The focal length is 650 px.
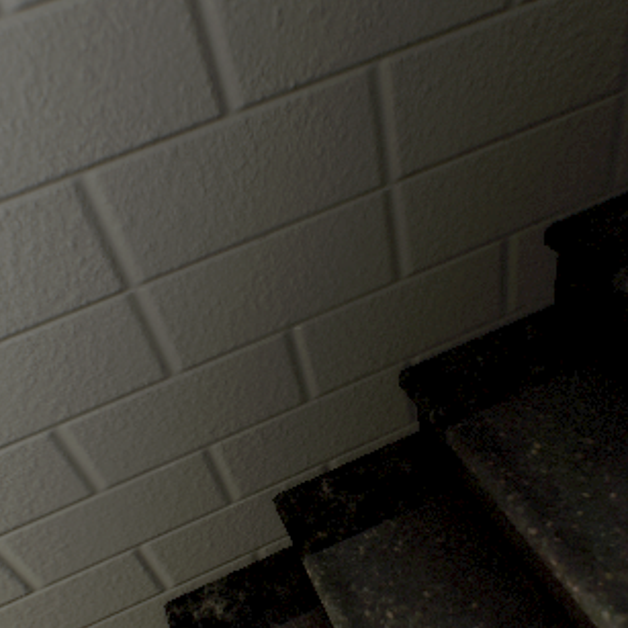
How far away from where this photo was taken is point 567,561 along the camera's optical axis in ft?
2.77

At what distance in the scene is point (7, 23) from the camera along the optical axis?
2.45 ft

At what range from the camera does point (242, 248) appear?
3.19ft

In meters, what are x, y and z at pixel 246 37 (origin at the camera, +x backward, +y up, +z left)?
(-0.85, 0.31, 0.08)

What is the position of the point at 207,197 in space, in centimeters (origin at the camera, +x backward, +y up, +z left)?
(-92, 14, 14)

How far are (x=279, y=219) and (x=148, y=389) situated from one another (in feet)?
1.08

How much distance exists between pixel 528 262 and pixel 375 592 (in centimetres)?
63

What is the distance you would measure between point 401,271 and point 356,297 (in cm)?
8

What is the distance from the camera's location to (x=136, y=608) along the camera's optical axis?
4.15 ft

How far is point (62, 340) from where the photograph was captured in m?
0.93

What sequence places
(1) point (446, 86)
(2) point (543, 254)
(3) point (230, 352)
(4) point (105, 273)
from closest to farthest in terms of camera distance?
1. (4) point (105, 273)
2. (1) point (446, 86)
3. (3) point (230, 352)
4. (2) point (543, 254)

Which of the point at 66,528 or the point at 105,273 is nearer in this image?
the point at 105,273

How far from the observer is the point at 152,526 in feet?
3.83

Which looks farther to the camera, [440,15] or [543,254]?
[543,254]

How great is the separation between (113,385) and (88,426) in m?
0.08

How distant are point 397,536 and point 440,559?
0.09 m

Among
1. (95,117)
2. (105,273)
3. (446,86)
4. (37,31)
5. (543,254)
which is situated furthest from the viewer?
(543,254)

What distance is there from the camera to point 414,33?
0.93 meters

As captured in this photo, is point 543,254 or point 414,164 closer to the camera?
point 414,164

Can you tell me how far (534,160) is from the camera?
1099 millimetres

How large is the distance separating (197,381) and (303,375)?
0.19 meters

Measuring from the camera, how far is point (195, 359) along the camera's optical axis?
103 centimetres

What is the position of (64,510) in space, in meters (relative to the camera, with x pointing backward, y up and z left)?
(-1.07, -0.34, 0.43)
